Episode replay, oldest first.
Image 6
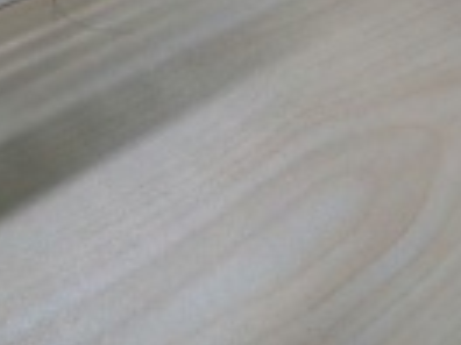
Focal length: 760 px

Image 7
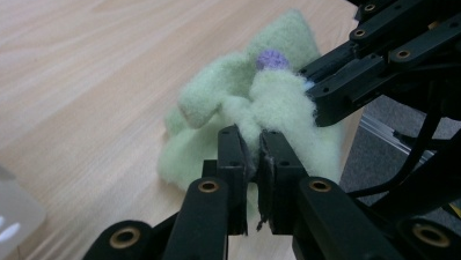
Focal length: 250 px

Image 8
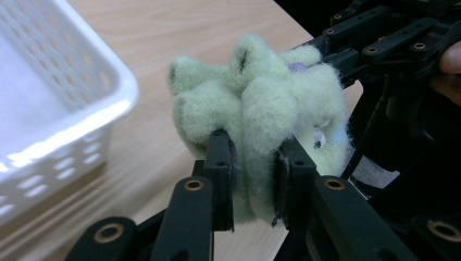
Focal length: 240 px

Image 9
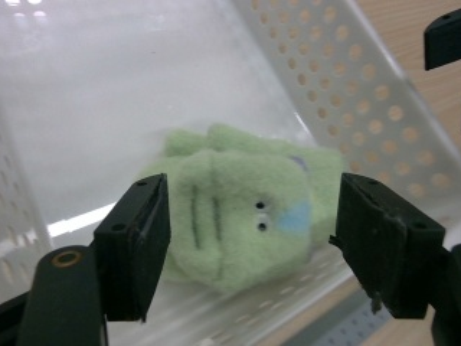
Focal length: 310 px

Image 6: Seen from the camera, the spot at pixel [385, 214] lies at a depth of 16 centimetres.
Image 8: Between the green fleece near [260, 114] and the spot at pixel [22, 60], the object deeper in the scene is the spot at pixel [22, 60].
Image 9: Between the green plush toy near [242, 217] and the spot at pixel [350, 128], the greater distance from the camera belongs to the spot at pixel [350, 128].
